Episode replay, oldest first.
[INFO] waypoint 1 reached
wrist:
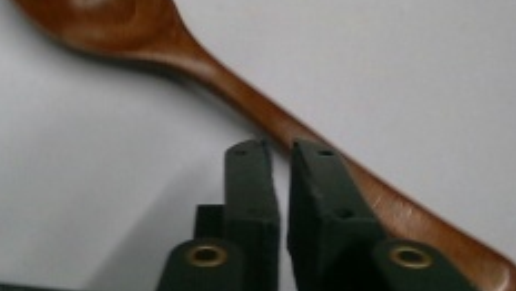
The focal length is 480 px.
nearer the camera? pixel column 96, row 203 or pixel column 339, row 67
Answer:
pixel column 96, row 203
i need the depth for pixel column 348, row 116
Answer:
approximately 160 mm
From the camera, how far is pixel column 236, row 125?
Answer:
approximately 150 mm
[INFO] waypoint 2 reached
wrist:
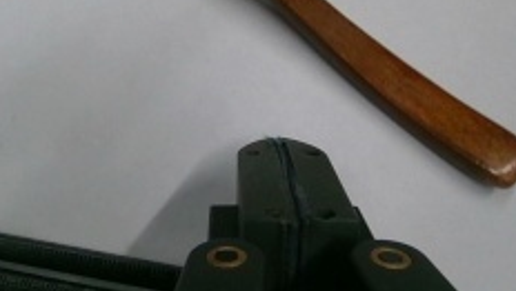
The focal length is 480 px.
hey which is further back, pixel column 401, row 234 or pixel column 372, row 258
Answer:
pixel column 401, row 234
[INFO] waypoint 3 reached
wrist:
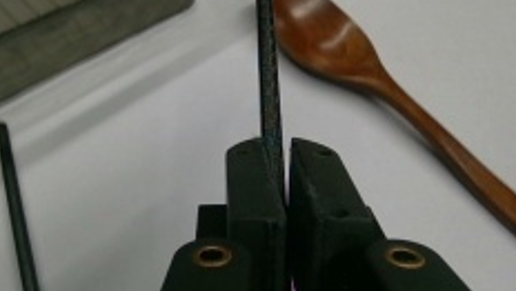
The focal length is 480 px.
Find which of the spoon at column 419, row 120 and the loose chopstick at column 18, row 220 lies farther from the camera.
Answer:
the spoon
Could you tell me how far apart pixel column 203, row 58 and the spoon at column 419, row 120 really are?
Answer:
approximately 102 mm
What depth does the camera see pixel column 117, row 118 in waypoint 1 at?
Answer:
approximately 142 mm
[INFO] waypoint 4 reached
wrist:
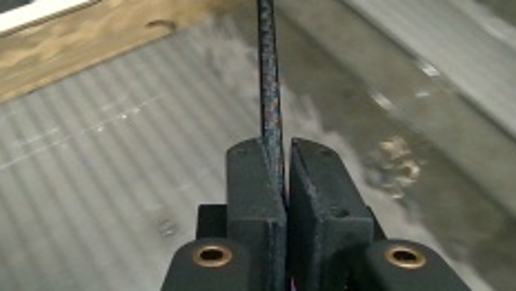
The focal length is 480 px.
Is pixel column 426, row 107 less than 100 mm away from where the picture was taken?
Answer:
nope
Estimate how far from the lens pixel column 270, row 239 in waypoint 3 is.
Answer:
approximately 79 mm
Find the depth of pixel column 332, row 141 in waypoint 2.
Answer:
approximately 128 mm
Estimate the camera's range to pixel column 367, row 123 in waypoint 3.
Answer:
approximately 224 mm
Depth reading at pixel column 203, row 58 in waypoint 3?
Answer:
approximately 229 mm
